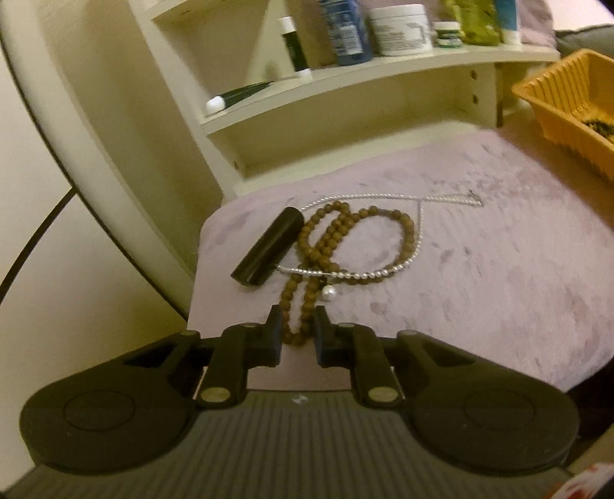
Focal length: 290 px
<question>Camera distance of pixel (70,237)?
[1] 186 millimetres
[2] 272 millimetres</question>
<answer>[2] 272 millimetres</answer>
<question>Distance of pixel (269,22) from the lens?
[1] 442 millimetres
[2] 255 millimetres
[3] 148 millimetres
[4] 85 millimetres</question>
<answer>[2] 255 millimetres</answer>
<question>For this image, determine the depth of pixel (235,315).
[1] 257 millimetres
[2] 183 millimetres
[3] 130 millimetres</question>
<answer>[2] 183 millimetres</answer>
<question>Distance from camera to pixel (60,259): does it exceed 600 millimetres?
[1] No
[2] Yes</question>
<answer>[1] No</answer>
